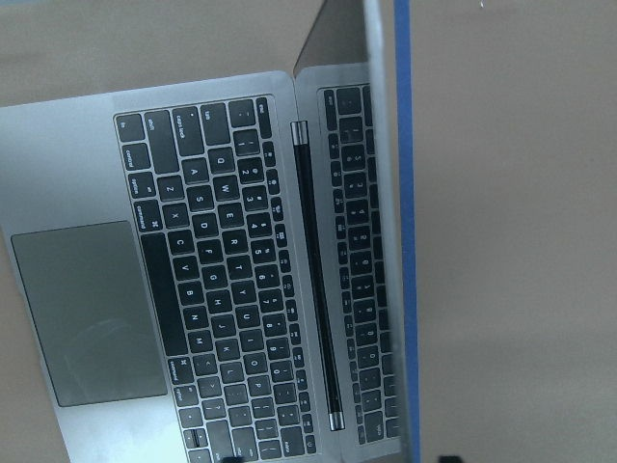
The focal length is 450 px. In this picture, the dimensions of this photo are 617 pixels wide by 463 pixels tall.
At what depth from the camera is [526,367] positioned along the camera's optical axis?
0.352 metres

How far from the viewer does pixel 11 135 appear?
294 mm

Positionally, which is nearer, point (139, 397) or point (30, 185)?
point (30, 185)

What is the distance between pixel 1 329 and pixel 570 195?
42.0cm

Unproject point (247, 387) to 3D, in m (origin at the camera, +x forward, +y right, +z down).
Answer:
(0.341, -0.047, 0.117)

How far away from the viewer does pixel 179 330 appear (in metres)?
0.327

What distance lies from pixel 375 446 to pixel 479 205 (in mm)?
208

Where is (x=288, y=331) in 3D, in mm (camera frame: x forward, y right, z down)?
(334, -15, 73)

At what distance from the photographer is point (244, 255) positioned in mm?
317

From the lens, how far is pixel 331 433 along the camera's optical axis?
0.357 m

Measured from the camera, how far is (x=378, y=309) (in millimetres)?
339

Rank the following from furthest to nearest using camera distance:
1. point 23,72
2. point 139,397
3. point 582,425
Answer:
point 582,425 > point 139,397 > point 23,72

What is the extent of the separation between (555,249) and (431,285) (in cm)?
9.4

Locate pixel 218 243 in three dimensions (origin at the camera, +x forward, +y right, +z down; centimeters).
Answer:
(31.4, -6.3, 0.7)

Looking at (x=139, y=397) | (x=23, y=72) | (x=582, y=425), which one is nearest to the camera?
(x=23, y=72)

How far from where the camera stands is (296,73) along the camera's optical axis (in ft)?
0.973

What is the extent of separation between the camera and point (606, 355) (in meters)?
0.349

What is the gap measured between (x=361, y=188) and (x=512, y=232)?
4.55 inches

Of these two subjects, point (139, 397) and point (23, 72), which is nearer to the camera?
point (23, 72)

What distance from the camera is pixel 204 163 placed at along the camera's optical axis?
0.991ft

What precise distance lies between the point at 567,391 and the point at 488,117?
0.228 meters

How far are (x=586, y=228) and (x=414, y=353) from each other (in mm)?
155

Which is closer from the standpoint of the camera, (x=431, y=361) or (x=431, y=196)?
(x=431, y=196)
